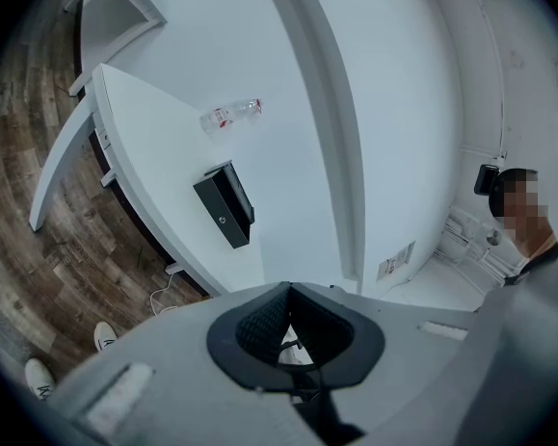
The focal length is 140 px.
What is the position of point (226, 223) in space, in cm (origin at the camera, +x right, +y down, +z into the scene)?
(-14.5, 0.1, 39.4)

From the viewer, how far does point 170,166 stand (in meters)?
0.251

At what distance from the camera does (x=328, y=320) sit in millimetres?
70

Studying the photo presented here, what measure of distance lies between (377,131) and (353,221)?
2.162 ft

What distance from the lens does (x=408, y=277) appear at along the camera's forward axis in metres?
1.764

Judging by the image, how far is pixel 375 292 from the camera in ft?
5.234

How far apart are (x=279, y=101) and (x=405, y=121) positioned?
782 mm

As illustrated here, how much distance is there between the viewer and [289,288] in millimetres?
101

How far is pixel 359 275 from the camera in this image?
1.334 metres

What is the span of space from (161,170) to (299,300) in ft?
1.004

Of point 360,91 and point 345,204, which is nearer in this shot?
point 360,91

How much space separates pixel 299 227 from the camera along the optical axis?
38.80 inches

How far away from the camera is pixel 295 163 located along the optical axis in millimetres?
760

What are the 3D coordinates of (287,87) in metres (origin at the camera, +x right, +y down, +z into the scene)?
(0.035, -0.663, 0.544)

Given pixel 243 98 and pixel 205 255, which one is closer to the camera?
pixel 205 255

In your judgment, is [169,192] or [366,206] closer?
[169,192]

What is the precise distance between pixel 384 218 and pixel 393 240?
1.254 feet

